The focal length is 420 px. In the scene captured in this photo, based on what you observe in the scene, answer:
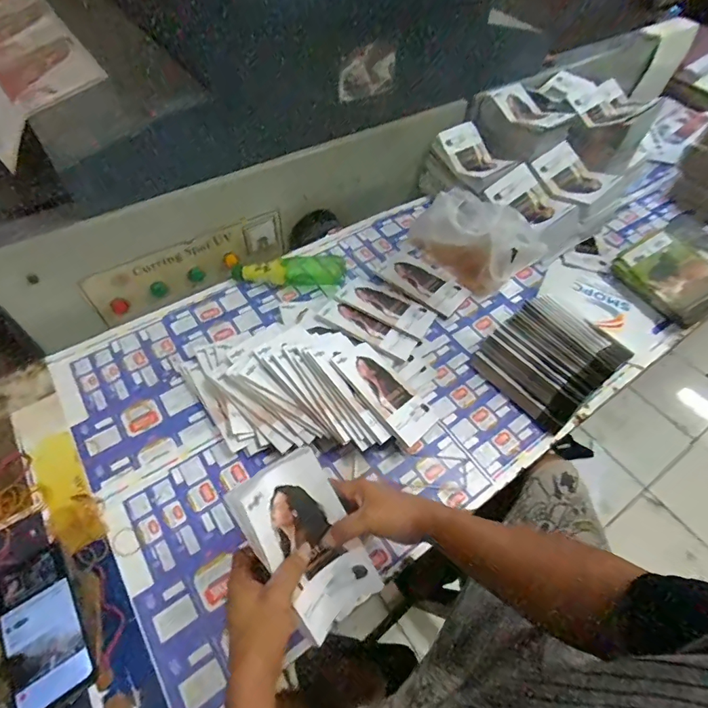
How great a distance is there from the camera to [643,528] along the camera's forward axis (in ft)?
4.252

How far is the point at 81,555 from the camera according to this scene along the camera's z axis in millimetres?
538

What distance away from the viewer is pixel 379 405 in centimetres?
63.7

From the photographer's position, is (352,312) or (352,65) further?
(352,65)

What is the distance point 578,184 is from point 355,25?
0.583 metres

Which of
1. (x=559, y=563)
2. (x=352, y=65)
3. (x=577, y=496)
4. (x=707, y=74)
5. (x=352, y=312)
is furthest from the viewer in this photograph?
(x=707, y=74)

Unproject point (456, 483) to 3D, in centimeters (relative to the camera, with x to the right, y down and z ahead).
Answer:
(15.1, 19.1, 62.0)

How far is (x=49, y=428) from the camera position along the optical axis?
64.2cm

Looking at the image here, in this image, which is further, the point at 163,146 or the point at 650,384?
the point at 650,384

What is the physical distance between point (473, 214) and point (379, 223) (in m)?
0.293

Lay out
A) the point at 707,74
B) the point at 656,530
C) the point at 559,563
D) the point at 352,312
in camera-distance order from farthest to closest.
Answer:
the point at 707,74 → the point at 656,530 → the point at 352,312 → the point at 559,563

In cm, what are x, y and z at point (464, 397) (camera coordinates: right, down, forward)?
(18.8, 7.4, 71.1)

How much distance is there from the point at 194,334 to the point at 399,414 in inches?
15.49

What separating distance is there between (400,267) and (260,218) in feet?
0.979

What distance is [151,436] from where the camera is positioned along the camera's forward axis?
641 millimetres

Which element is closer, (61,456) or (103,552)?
(103,552)

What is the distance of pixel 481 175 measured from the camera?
919 millimetres

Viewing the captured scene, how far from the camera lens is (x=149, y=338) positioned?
0.747m

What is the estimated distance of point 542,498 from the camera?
0.595 meters

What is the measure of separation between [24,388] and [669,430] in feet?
6.283

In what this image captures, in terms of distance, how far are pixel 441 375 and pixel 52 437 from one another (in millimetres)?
622

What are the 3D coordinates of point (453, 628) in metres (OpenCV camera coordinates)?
(0.116, 0.319, 0.488)

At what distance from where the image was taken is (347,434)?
0.614 metres
